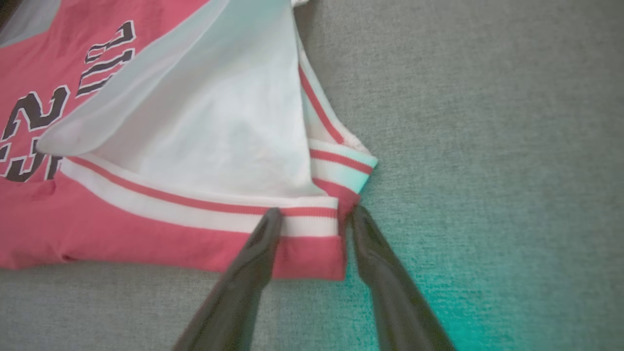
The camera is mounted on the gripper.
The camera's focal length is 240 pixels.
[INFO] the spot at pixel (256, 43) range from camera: 4.7 in.
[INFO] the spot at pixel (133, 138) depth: 4.8 in.
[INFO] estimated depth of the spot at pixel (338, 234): 3.9 in.
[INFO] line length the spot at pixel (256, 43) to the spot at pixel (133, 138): 3.2 in.
